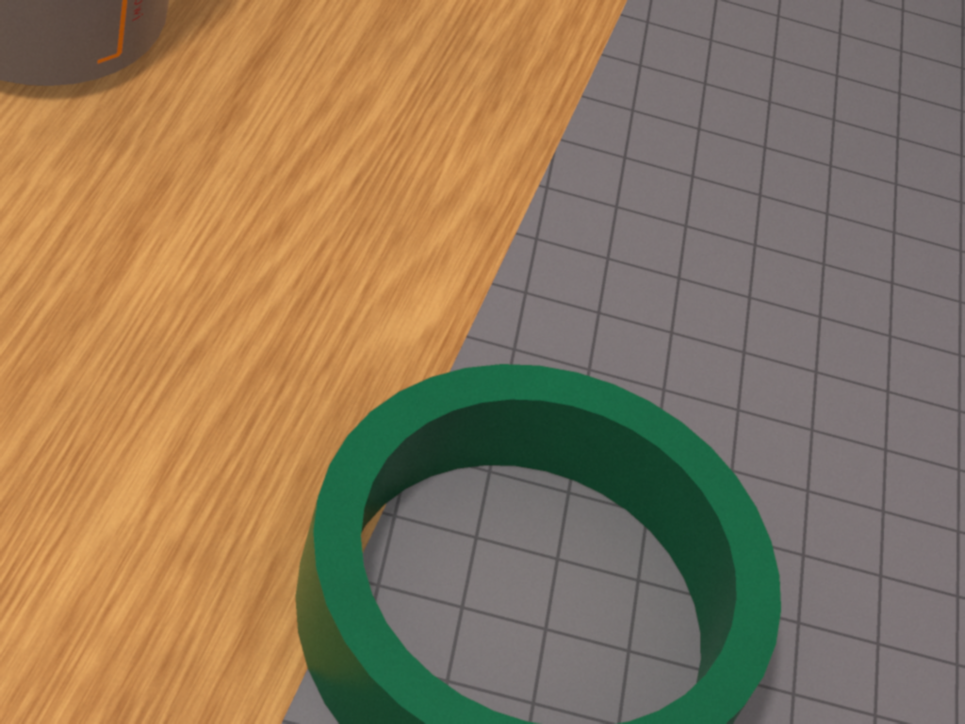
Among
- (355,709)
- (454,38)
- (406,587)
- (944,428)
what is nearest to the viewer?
(355,709)

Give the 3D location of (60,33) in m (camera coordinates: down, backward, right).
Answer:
(-0.075, -0.457, -0.096)

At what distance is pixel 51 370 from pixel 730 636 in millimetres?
153

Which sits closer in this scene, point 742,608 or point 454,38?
point 742,608

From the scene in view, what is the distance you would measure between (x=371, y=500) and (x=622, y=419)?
0.055 metres

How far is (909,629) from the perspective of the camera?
0.433 meters

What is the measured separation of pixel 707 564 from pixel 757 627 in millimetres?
25

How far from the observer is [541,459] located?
434 mm

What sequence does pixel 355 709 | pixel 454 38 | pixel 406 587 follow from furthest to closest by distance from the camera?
pixel 454 38 → pixel 406 587 → pixel 355 709

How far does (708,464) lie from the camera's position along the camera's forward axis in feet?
1.370

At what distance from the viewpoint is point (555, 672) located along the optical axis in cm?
40.7

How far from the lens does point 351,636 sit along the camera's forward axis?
1.225 ft

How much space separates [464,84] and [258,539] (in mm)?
150

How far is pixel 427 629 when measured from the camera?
407mm

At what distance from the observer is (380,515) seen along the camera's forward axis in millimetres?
421

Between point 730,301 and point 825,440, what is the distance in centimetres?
4.3

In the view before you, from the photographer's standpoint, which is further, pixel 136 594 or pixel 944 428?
pixel 944 428

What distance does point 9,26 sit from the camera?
17.85 inches

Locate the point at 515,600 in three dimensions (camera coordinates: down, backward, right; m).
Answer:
(0.049, -0.415, 0.007)

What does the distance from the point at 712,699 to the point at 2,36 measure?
0.718 feet

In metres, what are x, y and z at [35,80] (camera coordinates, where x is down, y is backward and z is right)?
(-0.065, -0.467, -0.104)

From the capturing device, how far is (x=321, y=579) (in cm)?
38.0
